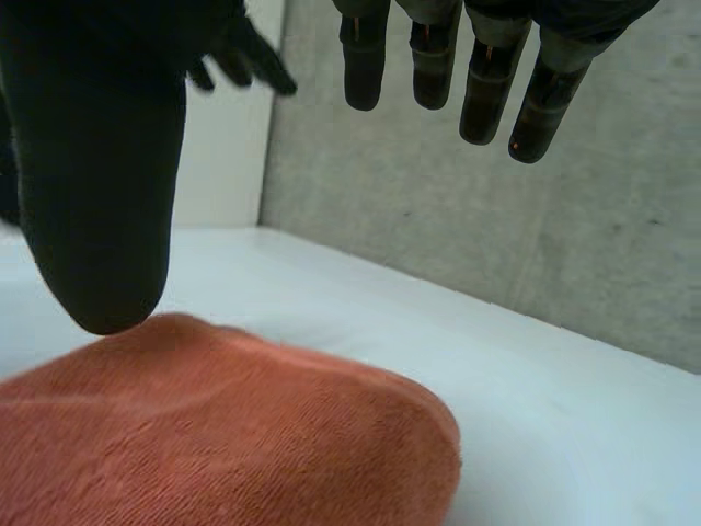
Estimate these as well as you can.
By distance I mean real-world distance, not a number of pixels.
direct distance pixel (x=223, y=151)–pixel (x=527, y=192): 55.4cm
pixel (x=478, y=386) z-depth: 39.1cm
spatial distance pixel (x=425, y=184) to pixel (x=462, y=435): 47.7cm
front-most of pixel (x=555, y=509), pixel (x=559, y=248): pixel (x=555, y=509)
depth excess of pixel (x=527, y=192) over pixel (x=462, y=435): 30.6cm
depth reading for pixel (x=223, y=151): 83.5cm
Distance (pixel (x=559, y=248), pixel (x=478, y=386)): 30.0cm
